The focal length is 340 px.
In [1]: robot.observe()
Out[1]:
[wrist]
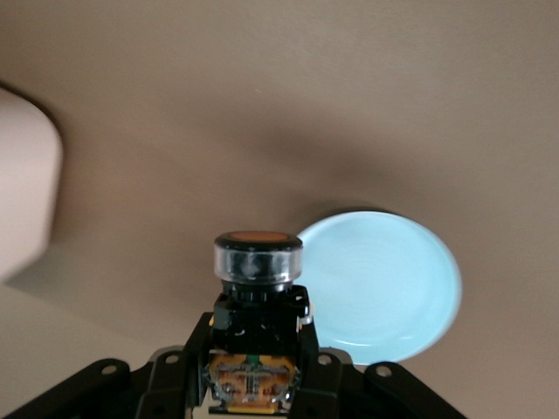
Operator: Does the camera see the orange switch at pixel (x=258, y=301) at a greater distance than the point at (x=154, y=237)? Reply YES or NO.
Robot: NO
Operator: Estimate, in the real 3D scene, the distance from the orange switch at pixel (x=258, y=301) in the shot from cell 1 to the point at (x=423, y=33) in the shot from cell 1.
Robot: 10.5 inches
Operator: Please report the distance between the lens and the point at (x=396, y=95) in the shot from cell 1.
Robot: 11.7 inches
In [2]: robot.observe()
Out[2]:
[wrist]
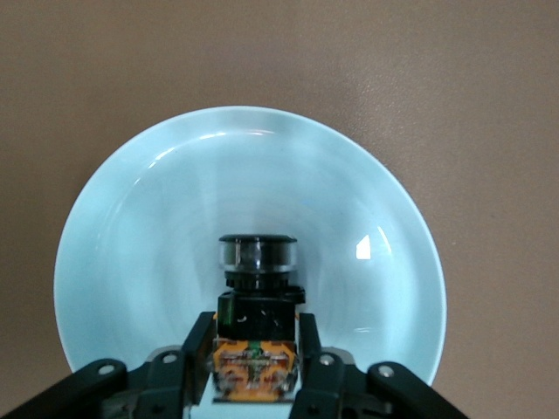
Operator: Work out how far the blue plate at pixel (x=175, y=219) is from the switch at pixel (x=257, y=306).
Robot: 2.5 inches
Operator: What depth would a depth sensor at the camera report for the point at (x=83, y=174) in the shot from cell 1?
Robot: 14.4 inches
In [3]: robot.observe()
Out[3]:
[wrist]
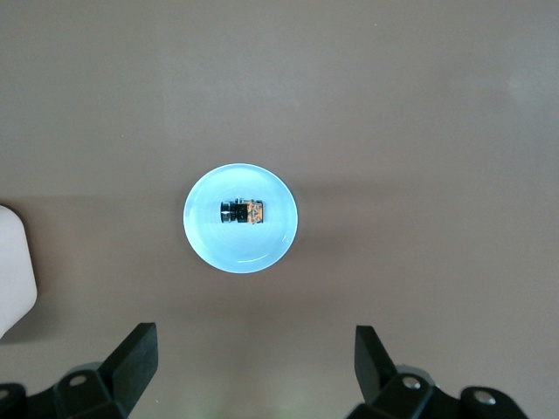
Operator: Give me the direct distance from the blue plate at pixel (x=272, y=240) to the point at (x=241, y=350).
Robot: 8.8 inches
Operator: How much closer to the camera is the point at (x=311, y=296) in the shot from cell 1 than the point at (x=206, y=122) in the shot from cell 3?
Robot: 6.1 inches
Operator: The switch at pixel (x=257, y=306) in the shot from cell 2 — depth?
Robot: 5.5 inches
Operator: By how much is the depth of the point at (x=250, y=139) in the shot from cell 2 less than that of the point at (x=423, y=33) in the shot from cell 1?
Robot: 4.8 inches
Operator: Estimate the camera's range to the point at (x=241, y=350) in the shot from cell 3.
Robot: 24.7 inches
